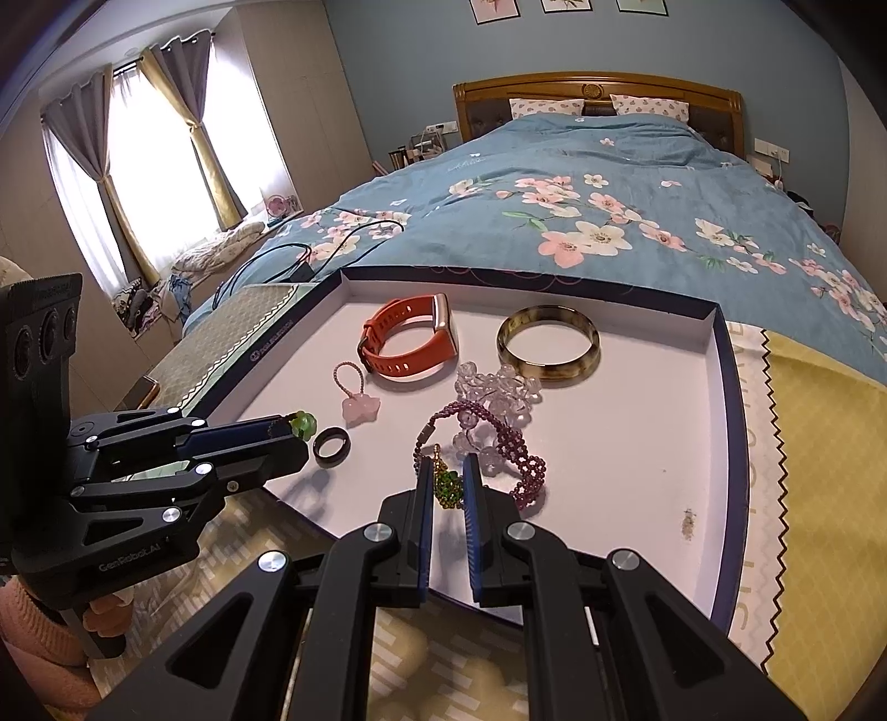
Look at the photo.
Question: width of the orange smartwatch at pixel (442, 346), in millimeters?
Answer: 63 millimeters

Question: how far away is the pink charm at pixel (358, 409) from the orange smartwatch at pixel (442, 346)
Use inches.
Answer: 2.4 inches

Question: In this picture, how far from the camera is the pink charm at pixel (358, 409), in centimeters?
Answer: 19.0 centimeters

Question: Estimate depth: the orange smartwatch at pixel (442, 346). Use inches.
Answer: 7.7 inches

